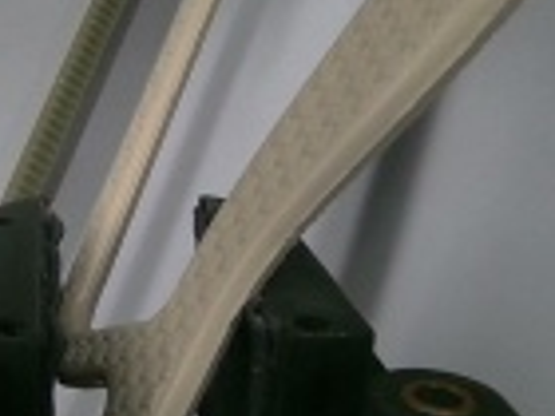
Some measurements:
The distance between the camera and the spot at (x=362, y=215) comes out to 153 mm.
When the spot at (x=65, y=85) and the spot at (x=315, y=326) are compared by camera distance, the farther is the spot at (x=65, y=85).
The estimated depth of the spot at (x=29, y=402) from the camera is 78 mm.
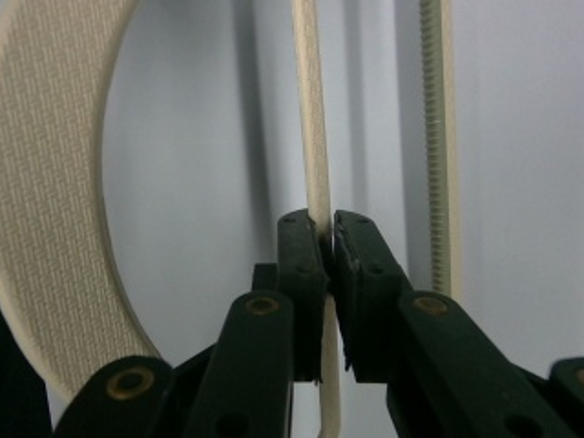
The distance between the camera and the spot at (x=342, y=161) comes out to 141 mm.
The estimated depth of the spot at (x=406, y=263) from the camera is 143 mm.
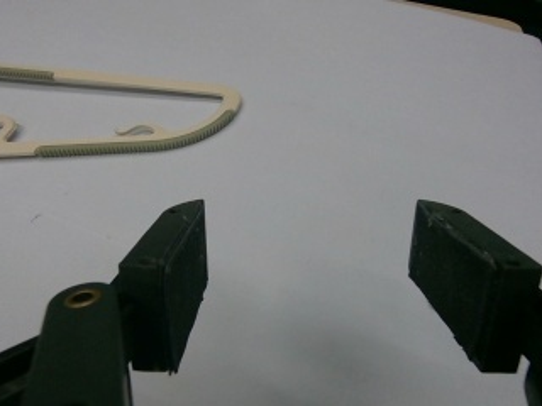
The distance between the camera and the spot at (x=75, y=148) comes out to 219 mm.
The estimated depth of the spot at (x=117, y=202) from the camera is 198 mm.
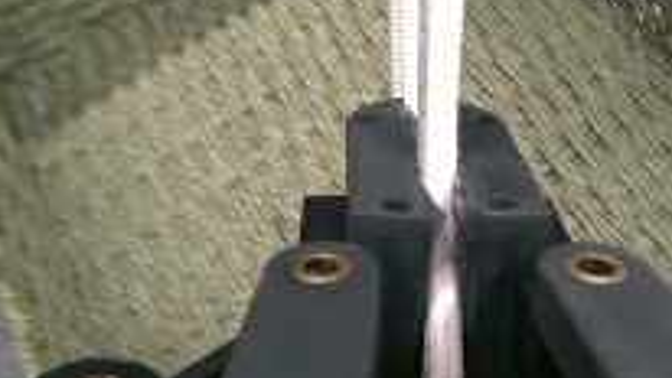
The distance between the camera and the spot at (x=37, y=242) comes out to 273 mm.
The estimated depth of the spot at (x=194, y=275) from the camera is 288 mm.
